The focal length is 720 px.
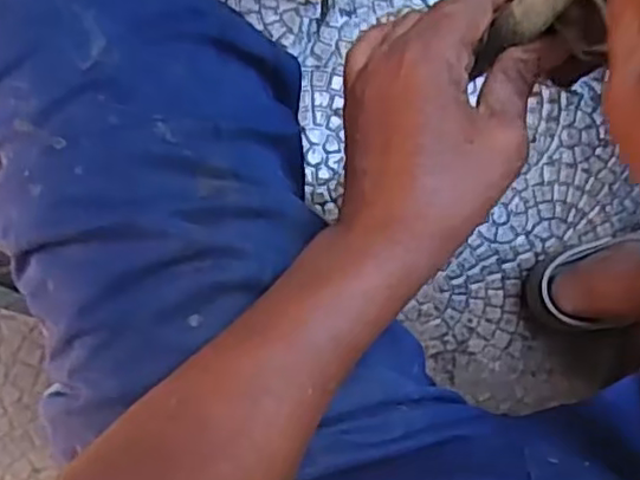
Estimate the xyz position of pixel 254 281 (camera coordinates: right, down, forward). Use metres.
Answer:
(-0.032, 0.022, 0.355)

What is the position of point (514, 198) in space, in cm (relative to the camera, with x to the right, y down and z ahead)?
(23.2, -4.8, 86.3)

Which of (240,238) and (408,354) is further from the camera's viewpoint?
(408,354)

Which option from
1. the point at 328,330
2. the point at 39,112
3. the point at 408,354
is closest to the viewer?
the point at 328,330

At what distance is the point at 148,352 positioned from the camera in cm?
34.0

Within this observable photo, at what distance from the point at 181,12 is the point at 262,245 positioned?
0.122m

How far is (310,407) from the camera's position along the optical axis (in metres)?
0.312

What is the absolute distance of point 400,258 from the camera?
319mm

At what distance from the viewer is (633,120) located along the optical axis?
0.892ft

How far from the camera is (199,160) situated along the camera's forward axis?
35.4cm

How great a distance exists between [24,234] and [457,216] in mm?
203

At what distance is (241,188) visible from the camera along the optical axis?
14.41 inches

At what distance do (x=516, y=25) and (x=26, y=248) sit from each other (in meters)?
0.251

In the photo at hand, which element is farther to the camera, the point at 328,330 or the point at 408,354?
the point at 408,354

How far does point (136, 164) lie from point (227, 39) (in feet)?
0.311

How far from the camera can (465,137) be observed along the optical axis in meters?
0.318

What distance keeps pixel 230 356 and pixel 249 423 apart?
0.110ft

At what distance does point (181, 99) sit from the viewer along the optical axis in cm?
35.8

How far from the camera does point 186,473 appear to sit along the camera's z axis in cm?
28.8

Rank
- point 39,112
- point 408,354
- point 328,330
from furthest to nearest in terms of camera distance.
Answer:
point 408,354 → point 39,112 → point 328,330

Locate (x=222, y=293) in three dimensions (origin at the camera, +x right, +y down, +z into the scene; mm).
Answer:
(-46, 27, 349)

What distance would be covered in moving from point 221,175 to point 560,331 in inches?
23.93

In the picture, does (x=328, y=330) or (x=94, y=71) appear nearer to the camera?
(x=328, y=330)
